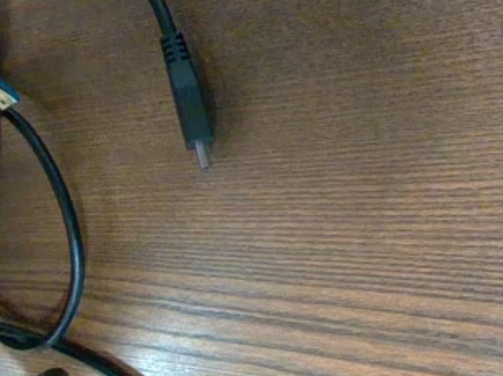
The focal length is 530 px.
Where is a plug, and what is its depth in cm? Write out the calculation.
Location: (188, 93)
Opposite edges: (173, 33), (207, 168)
Size in pixels = √((207 - 173)² + (168 - 33)²) = 139 px
Real size ≈ 5.2 cm
Distance = focal length · real size / size in pixels = 530 · 5.2 / 139 = 19.8 cm
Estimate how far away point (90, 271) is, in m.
0.257
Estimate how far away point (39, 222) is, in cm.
26.8
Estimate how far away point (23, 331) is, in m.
0.280
